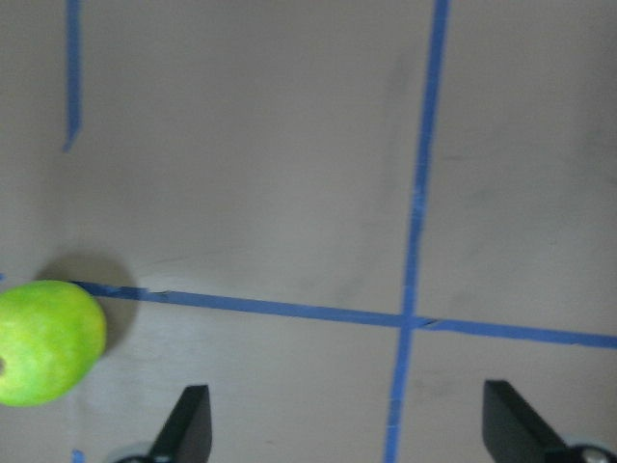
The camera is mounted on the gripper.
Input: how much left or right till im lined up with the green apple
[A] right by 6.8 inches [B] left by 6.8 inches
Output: B
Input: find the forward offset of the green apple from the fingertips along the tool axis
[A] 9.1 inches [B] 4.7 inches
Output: B
